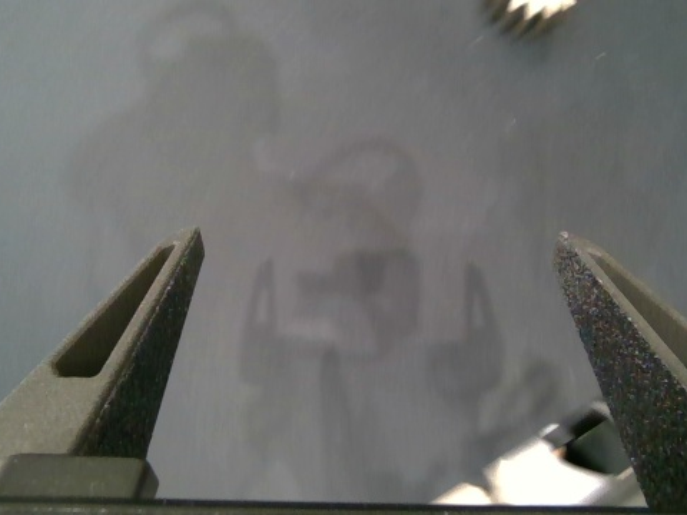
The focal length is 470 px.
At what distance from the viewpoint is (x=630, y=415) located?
0.09 m

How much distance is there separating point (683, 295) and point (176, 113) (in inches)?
10.75

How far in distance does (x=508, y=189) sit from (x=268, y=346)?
14.5cm

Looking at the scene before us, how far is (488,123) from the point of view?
0.765 ft

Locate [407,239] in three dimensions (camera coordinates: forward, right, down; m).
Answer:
(0.234, 0.032, -0.009)

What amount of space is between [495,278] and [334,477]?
13.0 cm

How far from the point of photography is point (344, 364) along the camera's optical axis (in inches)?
9.24

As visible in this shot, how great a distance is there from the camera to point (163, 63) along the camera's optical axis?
230 millimetres

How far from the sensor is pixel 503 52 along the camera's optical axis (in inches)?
9.14

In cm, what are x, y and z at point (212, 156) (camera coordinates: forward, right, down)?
(23.1, -6.6, -5.1)

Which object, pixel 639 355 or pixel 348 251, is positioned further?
pixel 348 251

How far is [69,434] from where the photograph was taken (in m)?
0.07

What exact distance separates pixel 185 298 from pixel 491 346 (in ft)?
0.57

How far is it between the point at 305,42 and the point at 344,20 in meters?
0.02

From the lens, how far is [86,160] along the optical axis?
230 mm

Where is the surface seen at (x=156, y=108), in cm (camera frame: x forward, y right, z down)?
(23.0, -9.3, -7.5)

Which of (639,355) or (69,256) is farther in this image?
(69,256)

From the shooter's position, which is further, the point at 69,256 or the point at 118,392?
the point at 69,256

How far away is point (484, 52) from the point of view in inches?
9.13

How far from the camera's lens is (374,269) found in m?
0.23

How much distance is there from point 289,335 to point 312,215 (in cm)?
6.2
